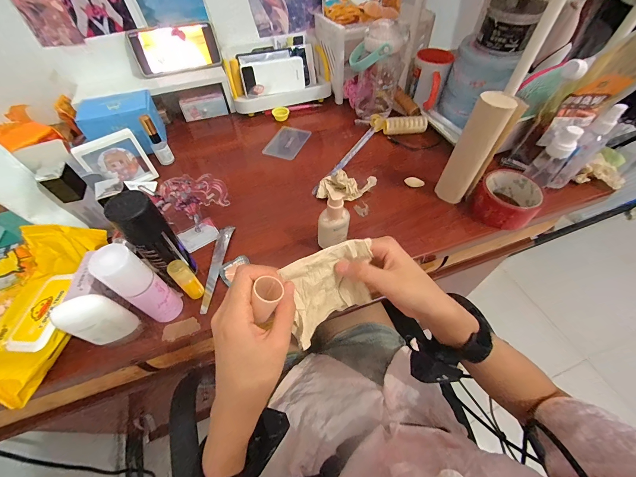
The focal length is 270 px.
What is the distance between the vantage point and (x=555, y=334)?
1113 mm

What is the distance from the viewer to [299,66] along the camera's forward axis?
63.4 cm

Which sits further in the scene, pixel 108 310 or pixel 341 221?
pixel 341 221

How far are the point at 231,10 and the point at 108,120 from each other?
0.34 metres

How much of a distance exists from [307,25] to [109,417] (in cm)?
117.7

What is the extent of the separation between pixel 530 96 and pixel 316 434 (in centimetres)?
61.5

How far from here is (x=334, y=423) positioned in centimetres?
39.9

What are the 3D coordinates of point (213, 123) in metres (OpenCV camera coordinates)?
(-0.250, -0.275, 0.652)

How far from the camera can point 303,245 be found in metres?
0.42

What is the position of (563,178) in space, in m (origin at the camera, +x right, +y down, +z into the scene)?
(0.420, -0.103, 0.468)

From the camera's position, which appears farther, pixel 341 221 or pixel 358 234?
pixel 358 234

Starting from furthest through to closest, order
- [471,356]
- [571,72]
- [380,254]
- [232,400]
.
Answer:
[571,72], [471,356], [380,254], [232,400]

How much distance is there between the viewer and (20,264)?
34.9 centimetres

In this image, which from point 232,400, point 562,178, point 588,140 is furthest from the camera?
point 562,178

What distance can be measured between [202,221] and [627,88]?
699 millimetres

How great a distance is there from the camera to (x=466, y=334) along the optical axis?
30.0cm

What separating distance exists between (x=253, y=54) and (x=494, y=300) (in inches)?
51.74

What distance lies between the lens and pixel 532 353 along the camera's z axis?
1.14 m

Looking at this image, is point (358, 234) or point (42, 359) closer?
point (42, 359)

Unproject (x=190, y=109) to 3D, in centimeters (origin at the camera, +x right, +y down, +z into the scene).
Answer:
(-28.0, -28.5, 60.2)

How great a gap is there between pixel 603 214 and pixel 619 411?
2.885ft

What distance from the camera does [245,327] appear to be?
0.21 m

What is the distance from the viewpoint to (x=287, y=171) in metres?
0.93
